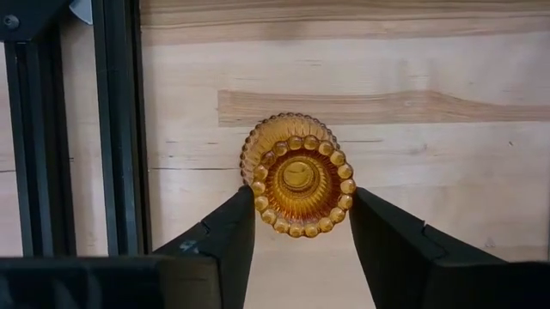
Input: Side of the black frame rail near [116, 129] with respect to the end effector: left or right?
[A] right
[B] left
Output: B
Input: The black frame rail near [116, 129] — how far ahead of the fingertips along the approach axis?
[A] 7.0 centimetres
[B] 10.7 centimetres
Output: A
